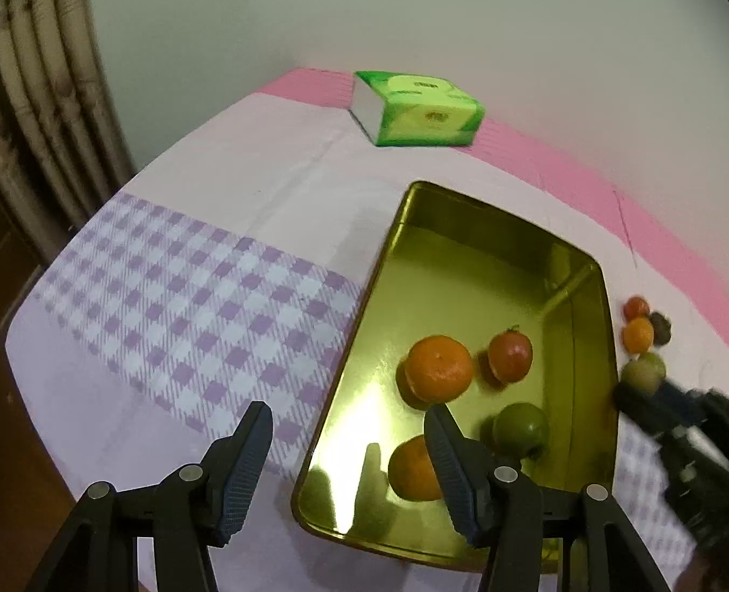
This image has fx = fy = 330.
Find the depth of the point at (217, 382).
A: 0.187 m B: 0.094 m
A
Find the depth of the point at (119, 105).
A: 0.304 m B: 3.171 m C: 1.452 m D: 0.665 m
D
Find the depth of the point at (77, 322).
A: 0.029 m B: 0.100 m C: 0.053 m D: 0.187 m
D
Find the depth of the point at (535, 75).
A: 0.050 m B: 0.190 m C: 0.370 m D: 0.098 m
C
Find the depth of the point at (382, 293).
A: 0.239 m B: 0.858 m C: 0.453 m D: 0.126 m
A
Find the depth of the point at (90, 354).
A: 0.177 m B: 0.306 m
A
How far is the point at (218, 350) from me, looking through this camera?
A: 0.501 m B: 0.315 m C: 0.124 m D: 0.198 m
D
